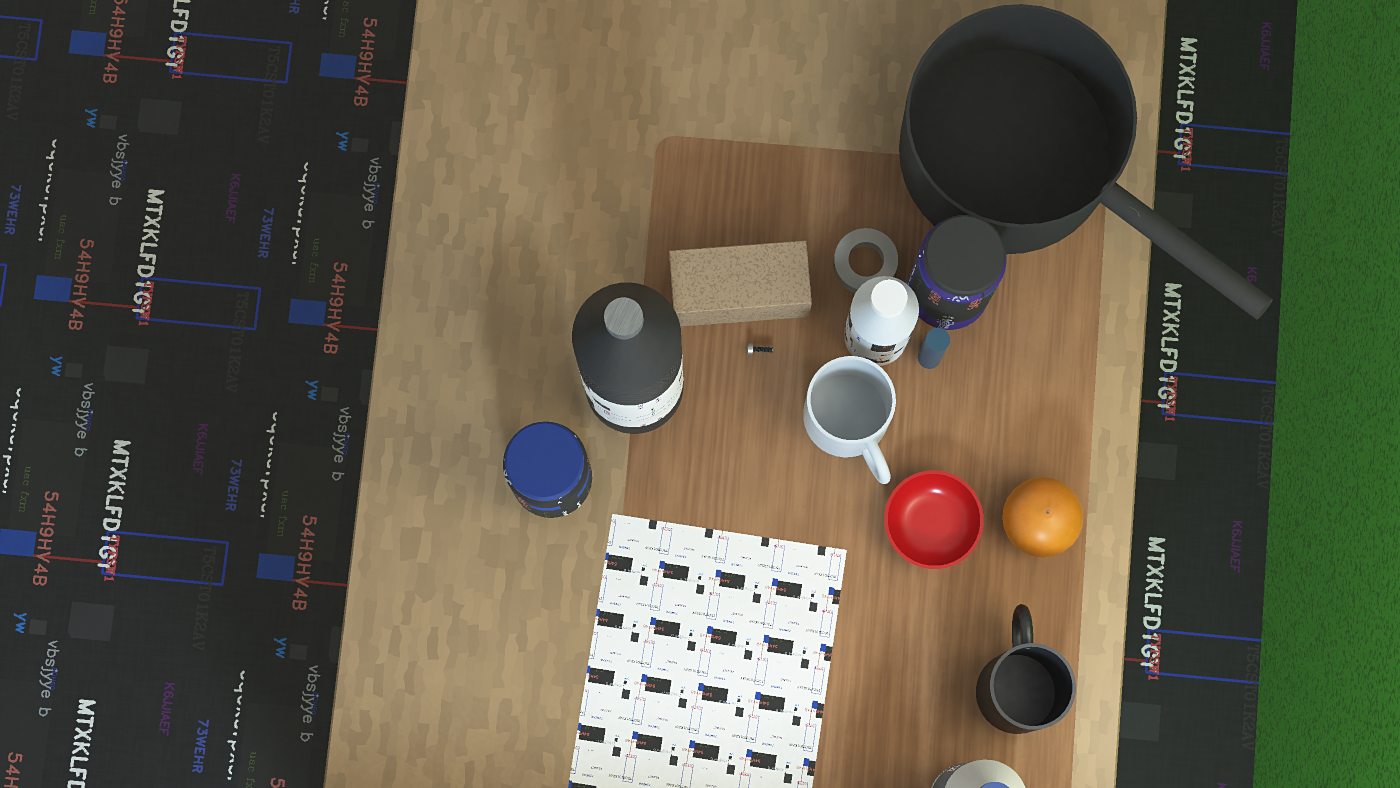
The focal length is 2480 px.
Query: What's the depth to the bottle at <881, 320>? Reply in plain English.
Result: The scene depth at the bottle at <881, 320> is 6.9 feet.
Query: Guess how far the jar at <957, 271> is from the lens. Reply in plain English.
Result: The scene depth at the jar at <957, 271> is 6.8 feet.
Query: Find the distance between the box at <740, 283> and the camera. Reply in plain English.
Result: The camera is separated from the box at <740, 283> by 7.1 feet.
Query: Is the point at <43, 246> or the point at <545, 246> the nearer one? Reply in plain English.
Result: Comparing how far the point at <43, 246> and the point at <545, 246> are from the camera, the nearer is the point at <545, 246>.
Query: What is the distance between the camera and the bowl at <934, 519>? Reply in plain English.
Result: Relative to the camera, the bowl at <934, 519> sits at a depth of 7.2 feet.
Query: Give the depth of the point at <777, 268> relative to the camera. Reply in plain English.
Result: Measured from the camera, the point at <777, 268> is 7.1 feet away.
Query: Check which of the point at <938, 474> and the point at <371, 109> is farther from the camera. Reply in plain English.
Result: Out of the point at <938, 474> and the point at <371, 109>, the one further from the camera is the point at <371, 109>.
